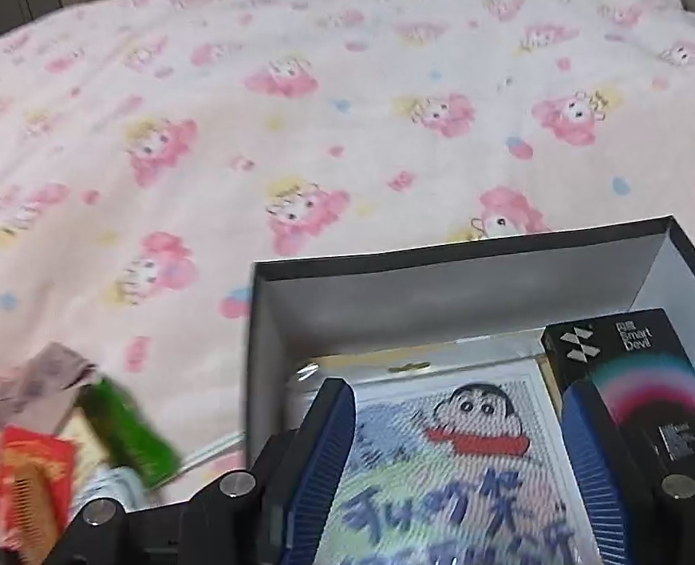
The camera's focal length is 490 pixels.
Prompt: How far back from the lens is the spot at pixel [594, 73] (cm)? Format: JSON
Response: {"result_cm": 47.1}

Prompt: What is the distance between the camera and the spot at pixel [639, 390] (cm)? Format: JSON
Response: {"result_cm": 28.0}

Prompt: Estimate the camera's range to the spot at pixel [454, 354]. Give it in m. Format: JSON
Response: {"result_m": 0.333}

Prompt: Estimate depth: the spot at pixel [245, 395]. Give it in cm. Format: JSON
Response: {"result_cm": 25.3}

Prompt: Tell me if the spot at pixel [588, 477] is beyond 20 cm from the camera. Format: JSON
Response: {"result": false}

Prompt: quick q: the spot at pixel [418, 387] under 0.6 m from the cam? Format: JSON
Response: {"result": true}

